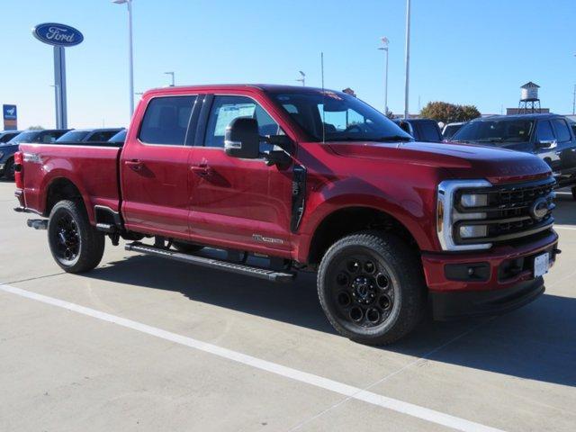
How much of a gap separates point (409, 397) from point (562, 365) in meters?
1.28

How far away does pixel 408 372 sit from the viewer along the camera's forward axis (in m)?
4.16

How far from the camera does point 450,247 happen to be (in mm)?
4172

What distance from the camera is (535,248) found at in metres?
4.50

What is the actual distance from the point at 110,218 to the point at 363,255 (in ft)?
10.5

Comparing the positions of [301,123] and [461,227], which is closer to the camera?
[461,227]

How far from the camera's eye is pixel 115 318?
5.41 m

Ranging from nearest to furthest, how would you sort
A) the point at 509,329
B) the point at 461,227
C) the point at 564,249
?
the point at 461,227 < the point at 509,329 < the point at 564,249

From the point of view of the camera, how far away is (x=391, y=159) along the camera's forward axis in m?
4.43

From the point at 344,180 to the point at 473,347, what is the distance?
1.63m

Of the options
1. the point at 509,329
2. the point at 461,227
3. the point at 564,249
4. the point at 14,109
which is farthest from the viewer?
the point at 14,109

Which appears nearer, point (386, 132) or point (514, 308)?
point (514, 308)

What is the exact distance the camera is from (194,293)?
20.6ft

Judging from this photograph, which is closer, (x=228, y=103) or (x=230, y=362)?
(x=230, y=362)

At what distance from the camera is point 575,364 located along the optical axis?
14.1 ft

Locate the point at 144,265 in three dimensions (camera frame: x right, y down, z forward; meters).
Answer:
(-1.81, 0.63, 7.62)

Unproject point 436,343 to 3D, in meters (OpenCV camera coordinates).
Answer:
(1.17, 1.00, 4.75)

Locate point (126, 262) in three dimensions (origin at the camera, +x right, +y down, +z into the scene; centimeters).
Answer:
(-209, 60, 782)

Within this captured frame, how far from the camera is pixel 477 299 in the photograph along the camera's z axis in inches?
169

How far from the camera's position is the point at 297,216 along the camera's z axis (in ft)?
16.0

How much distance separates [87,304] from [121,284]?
2.66ft

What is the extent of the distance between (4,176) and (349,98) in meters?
20.1

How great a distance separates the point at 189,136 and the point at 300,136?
131 centimetres
